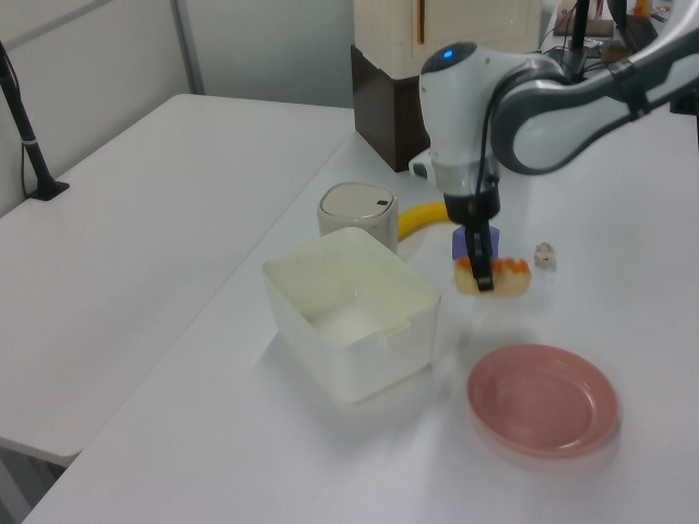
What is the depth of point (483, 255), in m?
0.900
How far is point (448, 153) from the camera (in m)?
0.843
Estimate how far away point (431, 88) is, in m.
0.796
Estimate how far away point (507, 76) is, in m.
0.790
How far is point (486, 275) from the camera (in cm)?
93.4
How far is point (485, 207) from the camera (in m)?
0.892
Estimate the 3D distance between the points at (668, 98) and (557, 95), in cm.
11.8
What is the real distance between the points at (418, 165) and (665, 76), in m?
0.332
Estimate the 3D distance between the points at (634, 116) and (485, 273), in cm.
30.0
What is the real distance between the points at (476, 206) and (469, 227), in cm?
3.5
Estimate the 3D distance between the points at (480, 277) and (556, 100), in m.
0.301
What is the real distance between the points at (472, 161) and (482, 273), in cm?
17.4
